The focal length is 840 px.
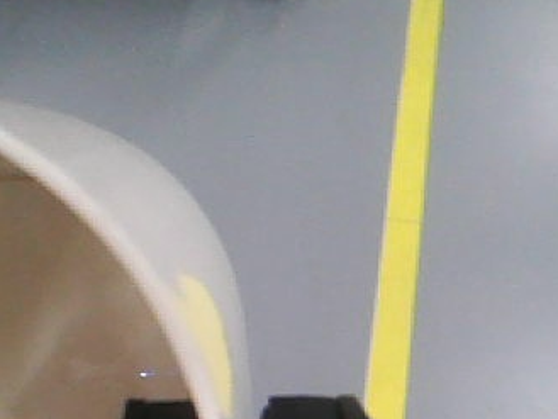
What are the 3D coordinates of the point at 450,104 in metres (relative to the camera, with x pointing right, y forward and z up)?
(0.296, 1.478, 0.182)

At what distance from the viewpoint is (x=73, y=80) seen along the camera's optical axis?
1.48 metres

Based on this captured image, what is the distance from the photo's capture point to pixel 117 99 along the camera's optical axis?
1.45 metres

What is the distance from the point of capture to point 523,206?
1.38m

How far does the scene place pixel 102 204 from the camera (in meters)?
0.12

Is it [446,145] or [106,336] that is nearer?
[106,336]

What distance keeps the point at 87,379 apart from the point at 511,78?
1.42 metres

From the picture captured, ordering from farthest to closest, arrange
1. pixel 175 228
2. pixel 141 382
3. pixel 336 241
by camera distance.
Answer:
pixel 336 241
pixel 141 382
pixel 175 228

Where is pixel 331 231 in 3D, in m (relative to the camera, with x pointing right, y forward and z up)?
(0.082, 1.315, -0.035)

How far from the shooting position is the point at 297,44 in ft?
5.03

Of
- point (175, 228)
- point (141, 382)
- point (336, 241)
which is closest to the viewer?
point (175, 228)

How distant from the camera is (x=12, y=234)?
210mm

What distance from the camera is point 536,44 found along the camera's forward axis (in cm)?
157.4

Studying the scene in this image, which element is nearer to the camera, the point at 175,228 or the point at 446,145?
the point at 175,228

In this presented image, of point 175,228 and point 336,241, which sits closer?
point 175,228

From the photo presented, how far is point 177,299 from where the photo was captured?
0.396 feet

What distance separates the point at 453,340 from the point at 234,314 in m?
1.11

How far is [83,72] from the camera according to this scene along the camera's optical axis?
4.875 ft

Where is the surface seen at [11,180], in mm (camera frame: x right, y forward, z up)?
(-66, 203, 7)

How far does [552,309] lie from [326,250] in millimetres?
348

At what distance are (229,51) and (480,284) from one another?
1.979 ft

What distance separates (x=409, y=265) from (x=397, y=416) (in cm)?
22.9

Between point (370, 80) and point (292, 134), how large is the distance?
169 mm
